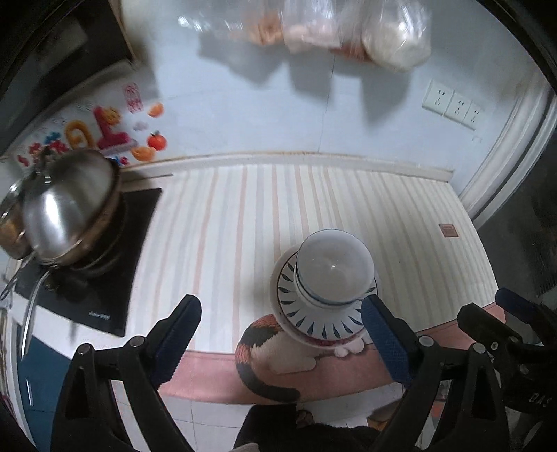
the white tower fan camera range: Not in the image.
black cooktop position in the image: 115,271
